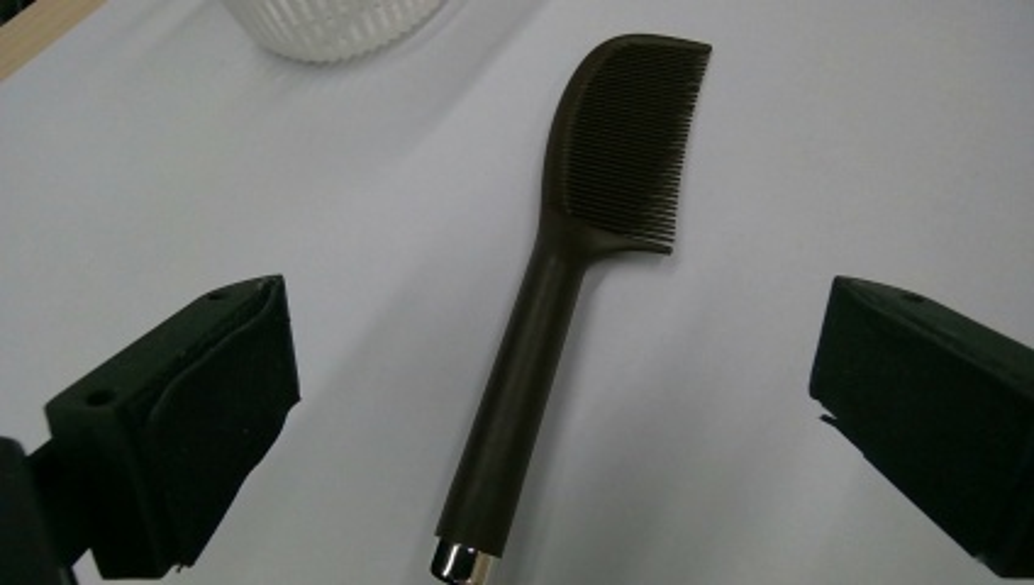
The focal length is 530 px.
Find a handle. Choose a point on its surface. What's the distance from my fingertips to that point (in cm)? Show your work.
Where the fingertips would meet: at (565, 322), depth ≈ 11.2 cm
Handle: at (476, 520), depth ≈ 13.1 cm
Ahead = object depth − fingertip depth = 13.1 − 11.2 = 1.9 cm
Right of the fingertips ≈ -2.0 cm
Down from the fingertips ≈ 5.0 cm
Distance = √(ahead² + right² + down²) = √(1.9² + (-2.0)² + 5.0²) = 5.7 cm
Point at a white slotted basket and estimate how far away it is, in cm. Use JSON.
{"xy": [320, 30], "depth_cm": 22.9}
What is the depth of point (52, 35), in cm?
32.7
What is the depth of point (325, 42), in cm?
23.5
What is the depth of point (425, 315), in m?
0.179
